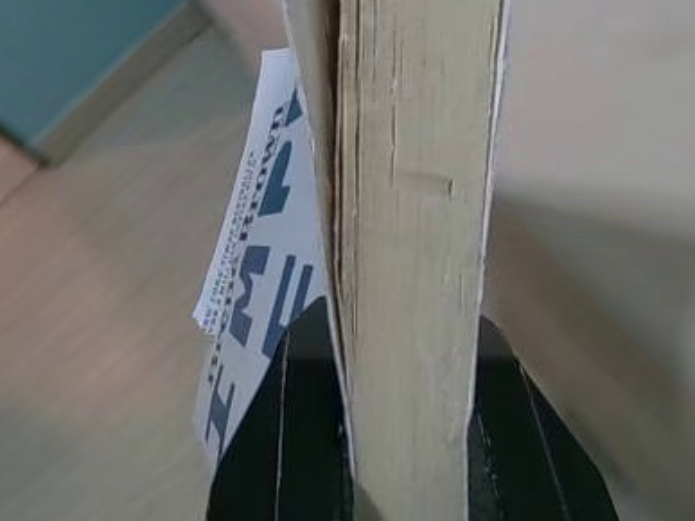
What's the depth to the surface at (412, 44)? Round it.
Roughly 3in from the viewpoint.
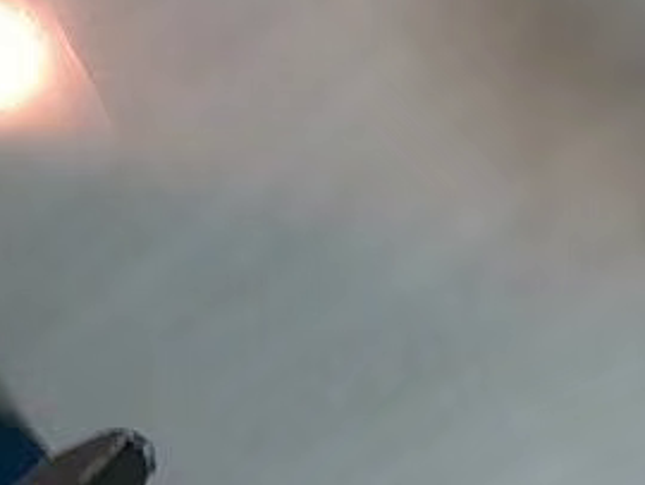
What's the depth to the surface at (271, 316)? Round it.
Roughly 26in from the viewpoint.
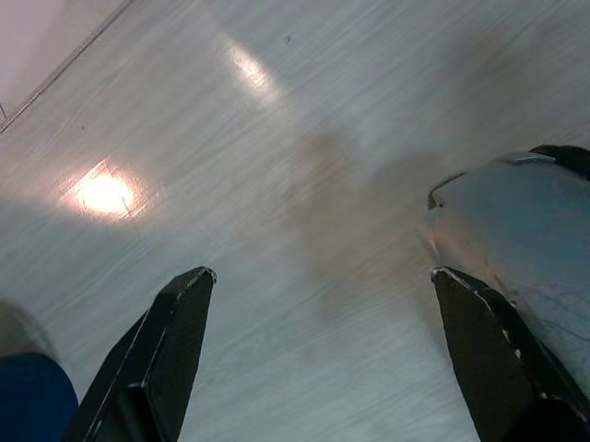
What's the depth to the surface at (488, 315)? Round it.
Roughly 3in from the viewpoint.
